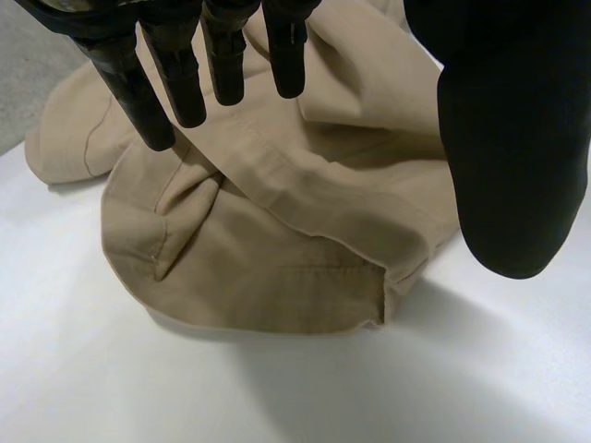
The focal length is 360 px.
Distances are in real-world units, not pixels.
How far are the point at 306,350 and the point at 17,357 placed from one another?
0.207 metres

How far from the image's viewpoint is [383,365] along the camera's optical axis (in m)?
0.188

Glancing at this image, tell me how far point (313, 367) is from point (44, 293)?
0.224 metres

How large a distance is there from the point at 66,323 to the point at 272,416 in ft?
0.562

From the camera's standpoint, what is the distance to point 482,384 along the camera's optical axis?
17.2 cm

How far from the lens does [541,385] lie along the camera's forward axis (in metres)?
0.166

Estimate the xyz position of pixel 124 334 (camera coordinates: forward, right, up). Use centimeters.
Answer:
(24.1, -11.5, -7.4)

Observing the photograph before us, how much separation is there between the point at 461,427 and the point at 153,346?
17.9cm

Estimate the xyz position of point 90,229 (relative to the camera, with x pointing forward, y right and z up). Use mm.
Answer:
(312, -179, -4)

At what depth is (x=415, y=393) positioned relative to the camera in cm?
17.7

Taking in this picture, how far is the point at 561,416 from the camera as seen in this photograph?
15.8 centimetres

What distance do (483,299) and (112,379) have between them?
0.225 metres

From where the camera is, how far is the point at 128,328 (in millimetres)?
243

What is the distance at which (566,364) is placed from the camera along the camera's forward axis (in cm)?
16.8

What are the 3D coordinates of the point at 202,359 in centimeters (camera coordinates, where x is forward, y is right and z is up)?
(21.6, -5.6, -8.1)

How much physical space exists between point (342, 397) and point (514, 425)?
0.078m

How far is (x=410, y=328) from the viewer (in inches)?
7.72

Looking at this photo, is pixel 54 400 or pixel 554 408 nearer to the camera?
pixel 554 408

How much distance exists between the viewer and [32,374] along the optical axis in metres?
0.240

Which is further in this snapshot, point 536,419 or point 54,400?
point 54,400

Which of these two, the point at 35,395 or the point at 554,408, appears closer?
the point at 554,408
